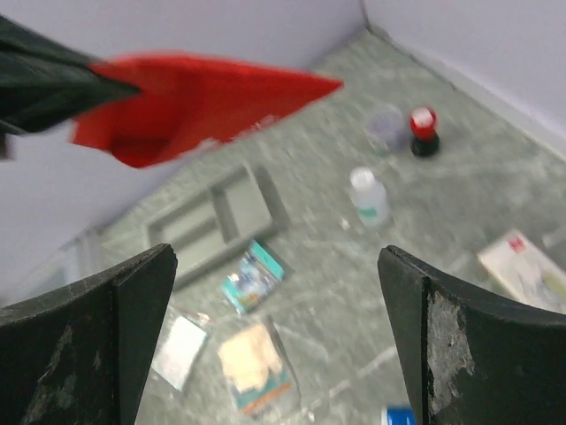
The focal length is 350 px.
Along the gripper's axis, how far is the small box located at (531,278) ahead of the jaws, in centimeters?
9.6 centimeters
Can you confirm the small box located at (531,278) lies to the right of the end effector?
yes
